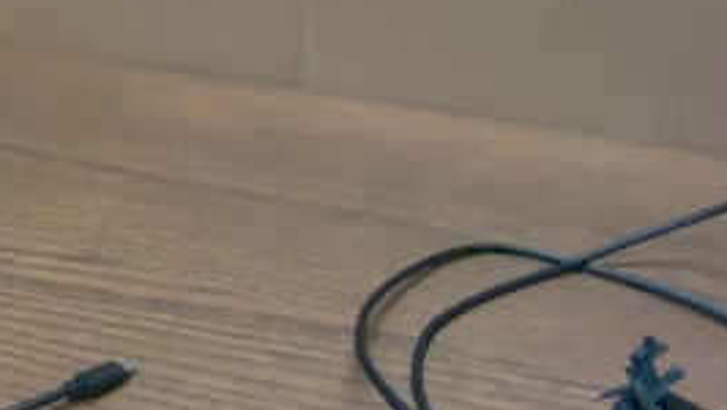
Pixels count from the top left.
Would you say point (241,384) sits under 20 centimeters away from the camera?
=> Nope.
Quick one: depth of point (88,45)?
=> Roughly 68.4 centimeters.
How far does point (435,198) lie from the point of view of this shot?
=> Roughly 53.5 centimeters.
